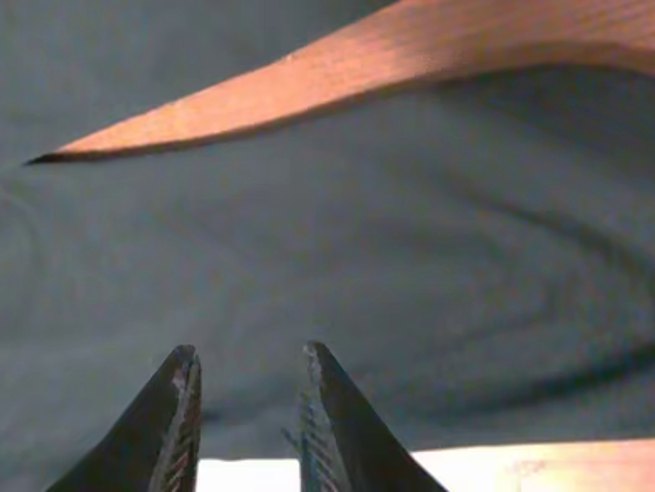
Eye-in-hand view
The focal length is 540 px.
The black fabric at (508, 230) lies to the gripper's right.
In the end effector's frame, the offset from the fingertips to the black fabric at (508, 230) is 9.7 cm to the right, 2.8 cm down and 10.7 cm forward.
